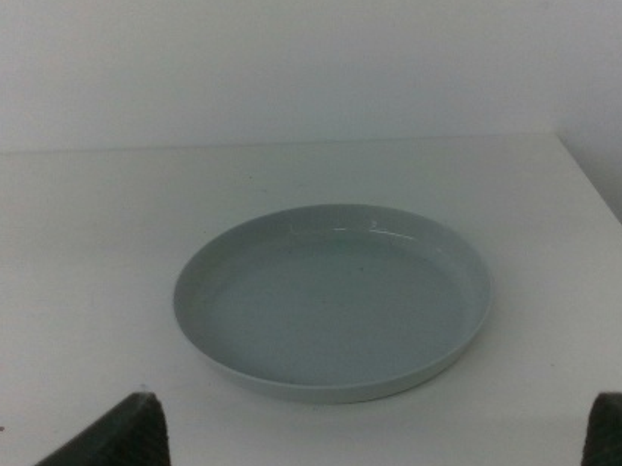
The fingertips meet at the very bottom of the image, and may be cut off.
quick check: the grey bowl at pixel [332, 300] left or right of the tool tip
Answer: left
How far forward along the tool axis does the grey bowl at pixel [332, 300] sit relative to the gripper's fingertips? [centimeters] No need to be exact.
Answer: 27
